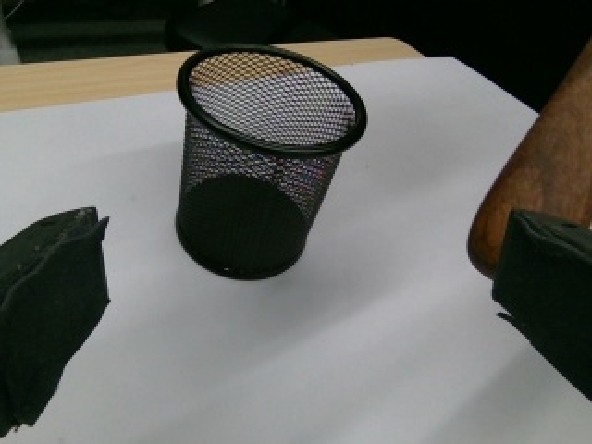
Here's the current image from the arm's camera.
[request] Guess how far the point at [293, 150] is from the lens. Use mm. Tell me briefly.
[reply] Around 162 millimetres.
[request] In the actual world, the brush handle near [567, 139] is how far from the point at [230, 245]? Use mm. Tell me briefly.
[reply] Estimated: 151 millimetres.
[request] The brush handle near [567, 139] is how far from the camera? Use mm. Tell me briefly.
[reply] Looks like 126 millimetres.
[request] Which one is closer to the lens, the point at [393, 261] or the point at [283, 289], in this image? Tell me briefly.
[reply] Should be the point at [283, 289].
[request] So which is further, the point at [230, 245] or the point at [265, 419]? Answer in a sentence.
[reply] The more distant is the point at [230, 245].
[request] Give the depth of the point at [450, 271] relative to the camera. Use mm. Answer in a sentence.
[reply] The camera is 280 millimetres from the point at [450, 271].
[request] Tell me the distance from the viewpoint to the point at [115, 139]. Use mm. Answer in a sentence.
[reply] I'd say 280 millimetres.
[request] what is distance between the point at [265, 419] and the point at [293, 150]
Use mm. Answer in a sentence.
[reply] The distance is about 122 millimetres.
